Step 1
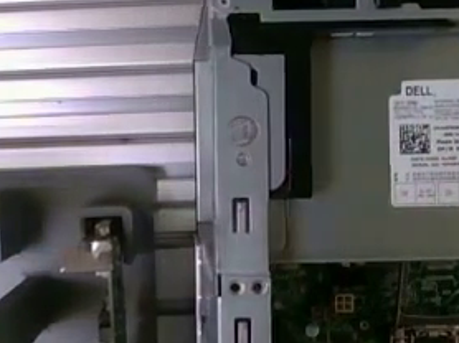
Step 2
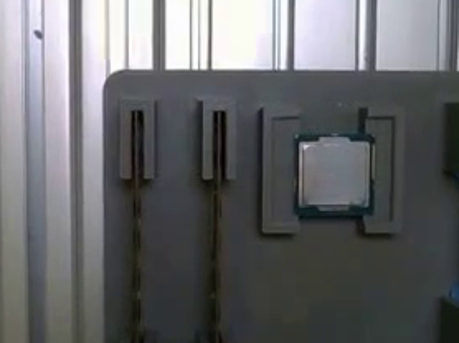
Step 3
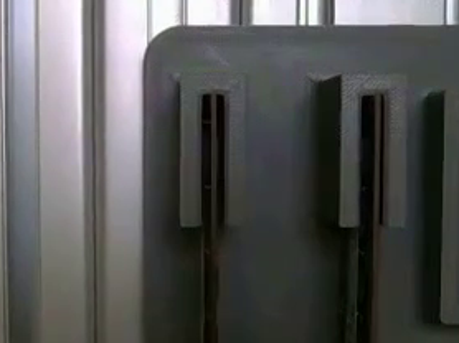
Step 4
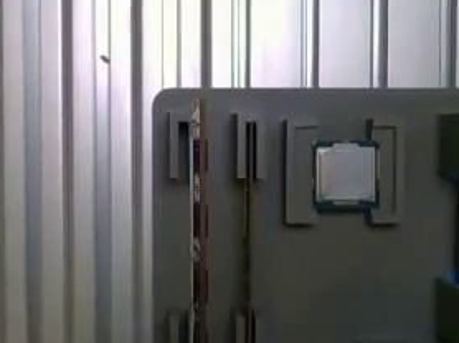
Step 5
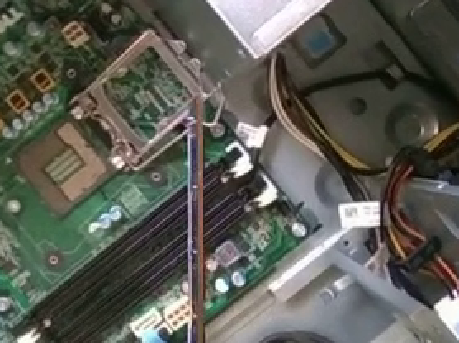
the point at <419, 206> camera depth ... 34 cm
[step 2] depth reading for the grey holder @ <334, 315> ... 32 cm
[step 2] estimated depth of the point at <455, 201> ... 32 cm
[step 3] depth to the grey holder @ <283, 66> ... 17 cm
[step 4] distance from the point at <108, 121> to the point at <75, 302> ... 11 cm
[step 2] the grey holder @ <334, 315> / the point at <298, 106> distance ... 10 cm
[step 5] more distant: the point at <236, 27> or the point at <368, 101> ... The point at <368, 101>
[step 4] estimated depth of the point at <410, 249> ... 38 cm
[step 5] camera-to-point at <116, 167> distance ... 36 cm
